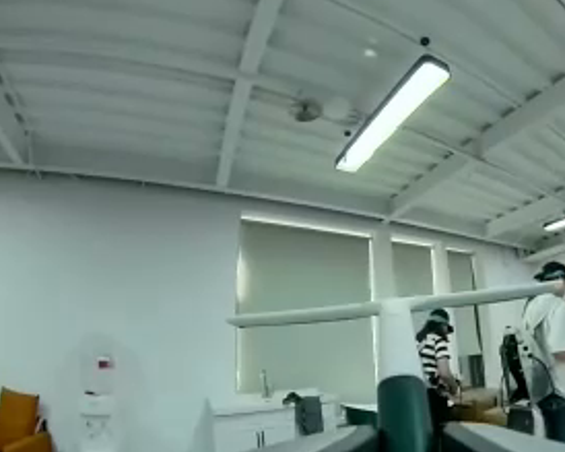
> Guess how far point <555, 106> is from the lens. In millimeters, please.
1436 millimeters
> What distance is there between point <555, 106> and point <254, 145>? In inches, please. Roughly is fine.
88 inches
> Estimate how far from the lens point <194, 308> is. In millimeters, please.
2657 millimeters
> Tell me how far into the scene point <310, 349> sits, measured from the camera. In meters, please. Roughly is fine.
2.79 meters
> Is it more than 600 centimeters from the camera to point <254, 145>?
No
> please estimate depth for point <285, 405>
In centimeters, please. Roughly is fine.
211 centimeters
